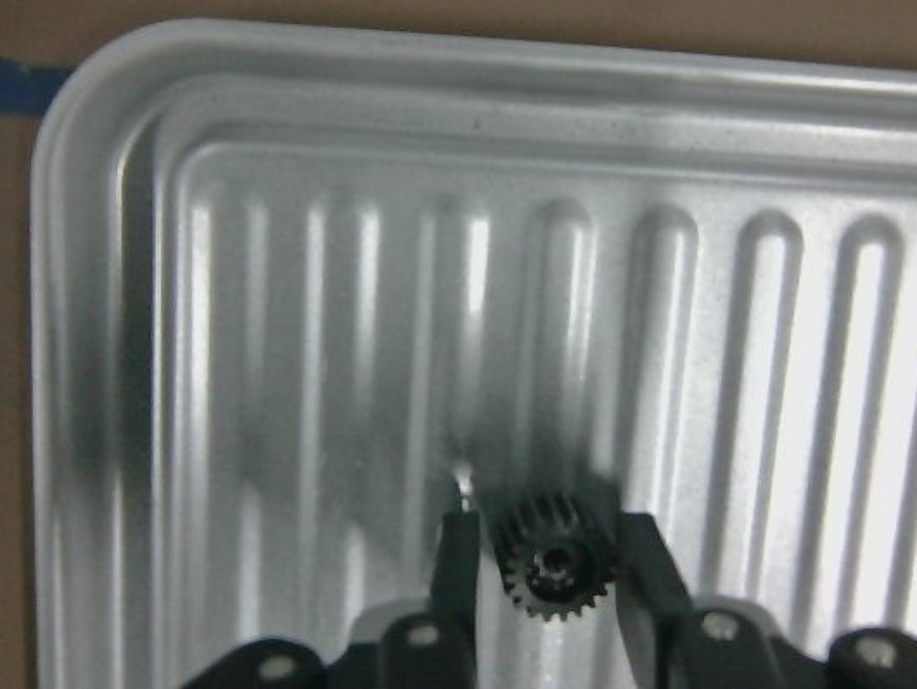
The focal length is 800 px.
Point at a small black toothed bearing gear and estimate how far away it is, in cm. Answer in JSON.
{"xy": [554, 554], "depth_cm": 14.8}
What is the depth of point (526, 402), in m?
0.155
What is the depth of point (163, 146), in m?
0.143
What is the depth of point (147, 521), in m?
0.153
